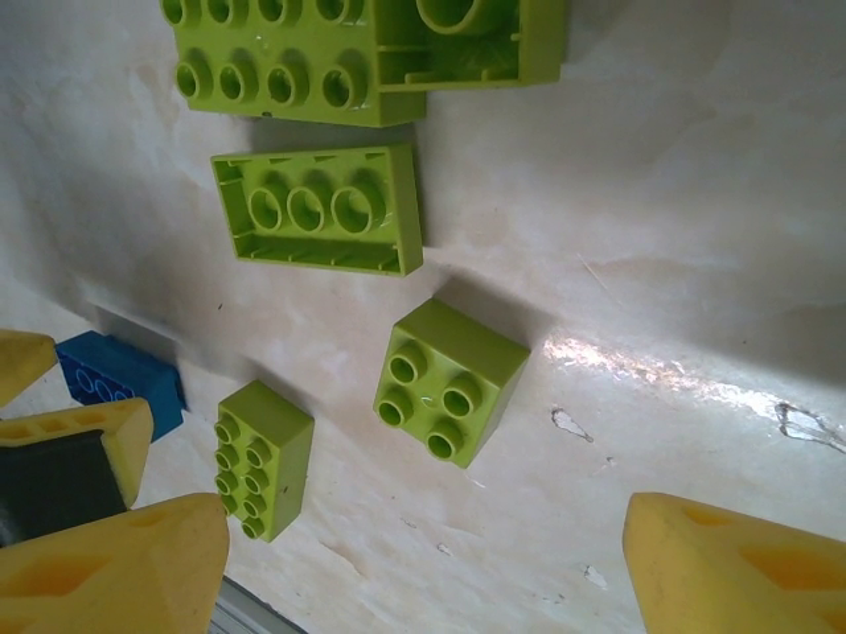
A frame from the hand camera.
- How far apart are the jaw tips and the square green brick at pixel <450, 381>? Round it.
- Approximately 0.04 m.
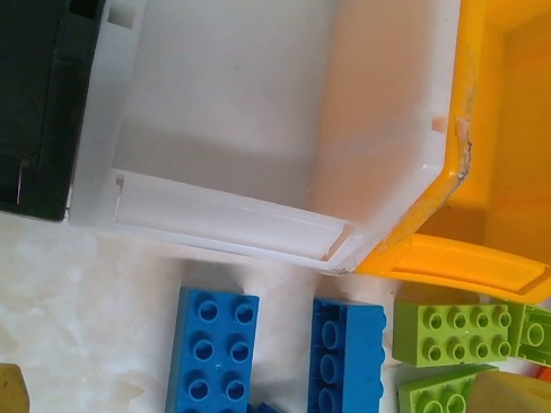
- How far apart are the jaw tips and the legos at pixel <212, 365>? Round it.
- Approximately 0.10 m.
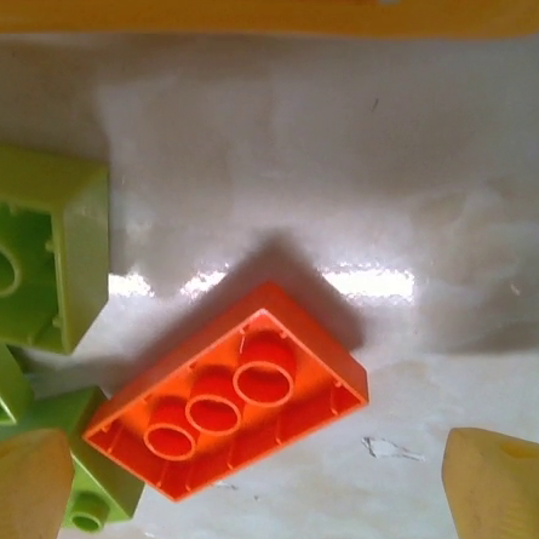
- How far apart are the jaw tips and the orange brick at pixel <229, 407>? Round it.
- Approximately 0.02 m.
